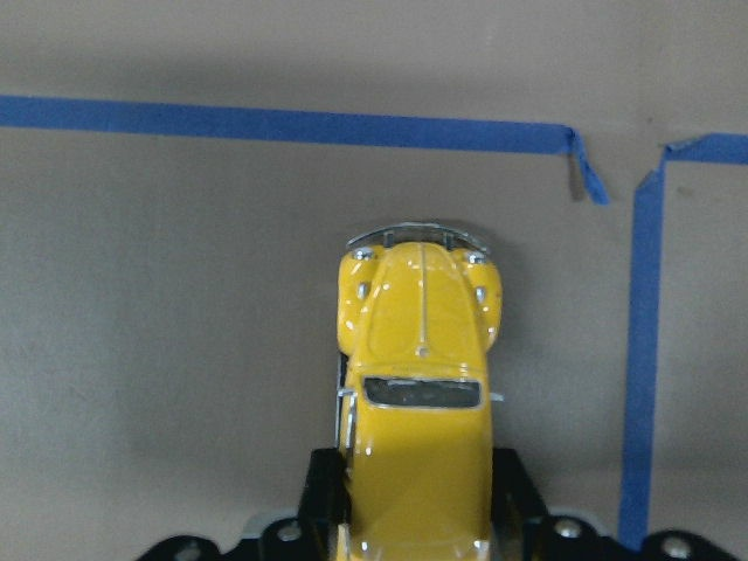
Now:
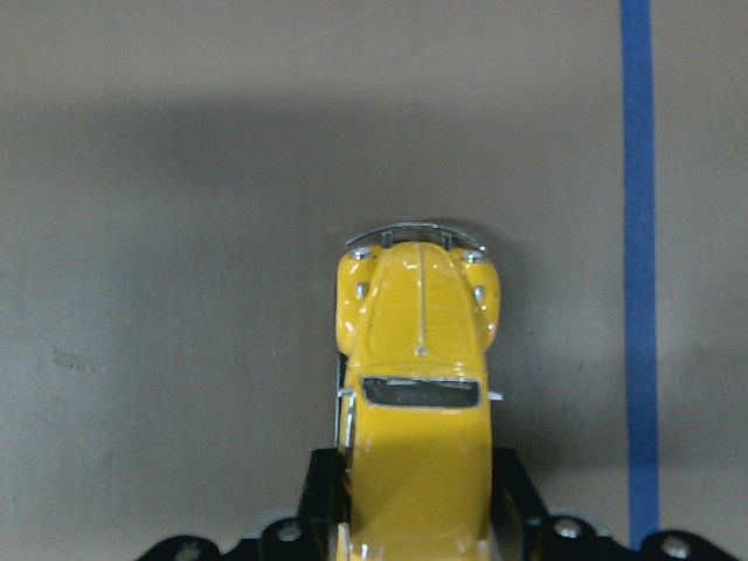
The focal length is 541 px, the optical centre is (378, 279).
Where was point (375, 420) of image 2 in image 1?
moved
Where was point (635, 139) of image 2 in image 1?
[637, 403]
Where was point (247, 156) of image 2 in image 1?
[247, 397]
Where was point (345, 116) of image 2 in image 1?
hidden
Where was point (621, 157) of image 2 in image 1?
[622, 419]
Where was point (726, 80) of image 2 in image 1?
[730, 348]
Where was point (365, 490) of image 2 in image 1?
moved
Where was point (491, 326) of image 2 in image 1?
moved
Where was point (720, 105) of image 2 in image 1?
[723, 373]
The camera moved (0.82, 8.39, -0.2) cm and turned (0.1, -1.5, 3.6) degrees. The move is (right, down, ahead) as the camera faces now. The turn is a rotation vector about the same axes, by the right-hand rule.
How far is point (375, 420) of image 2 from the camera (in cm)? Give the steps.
Same point in image 1: it moved, so can't triangulate
Estimated depth ≈ 13.4 cm
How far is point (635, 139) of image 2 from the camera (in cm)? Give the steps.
Same point in image 1: (637, 403)
Lens distortion: small
Without the rotation = (637, 403) rotated by (-0.1, 1.5, -3.6) degrees = (662, 388)
Shift in y = 388 - 139 = 249 px
Pixels from centre = 388 - 279 = 109 px
Depth = (focal length × move down - pixels from centre × move ahead) / shift = (541 × 8.39 - 109 × (-0.2)) / 249 = (4538.99 - (-21.8)) / 249 = 4560.79 / 249 = 18.3 cm
